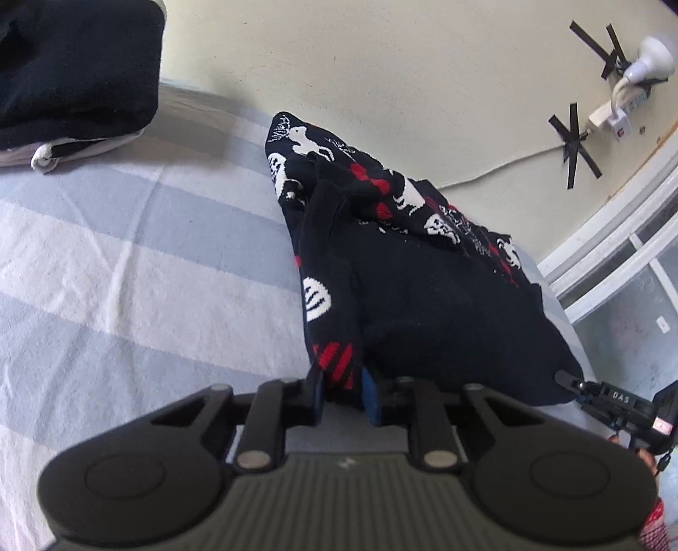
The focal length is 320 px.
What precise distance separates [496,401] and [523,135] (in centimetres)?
50.6

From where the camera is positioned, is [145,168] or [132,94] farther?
[145,168]

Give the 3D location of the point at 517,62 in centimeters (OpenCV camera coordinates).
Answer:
(24.8, -33.3, 31.5)

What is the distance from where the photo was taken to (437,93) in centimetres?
36.2

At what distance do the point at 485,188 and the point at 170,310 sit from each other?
0.528 meters

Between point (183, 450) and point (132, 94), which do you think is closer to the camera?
point (183, 450)

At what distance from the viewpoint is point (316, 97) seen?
1.172 feet

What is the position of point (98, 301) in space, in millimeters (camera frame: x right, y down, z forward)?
(-120, 4, 120)

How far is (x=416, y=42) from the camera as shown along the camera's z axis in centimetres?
30.2

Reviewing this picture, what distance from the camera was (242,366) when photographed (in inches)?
5.88

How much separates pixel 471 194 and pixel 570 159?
22.6 centimetres

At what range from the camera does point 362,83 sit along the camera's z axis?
347 millimetres

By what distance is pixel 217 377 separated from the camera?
0.453ft

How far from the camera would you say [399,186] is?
28.6 centimetres

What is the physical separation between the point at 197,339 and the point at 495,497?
142mm

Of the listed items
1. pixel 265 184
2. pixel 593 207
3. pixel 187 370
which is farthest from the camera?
pixel 593 207

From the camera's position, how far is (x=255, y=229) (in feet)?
0.693

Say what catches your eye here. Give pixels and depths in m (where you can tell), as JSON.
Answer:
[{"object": "wall plug", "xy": [610, 121]}, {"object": "striped bed", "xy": [127, 263], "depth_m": 0.140}]
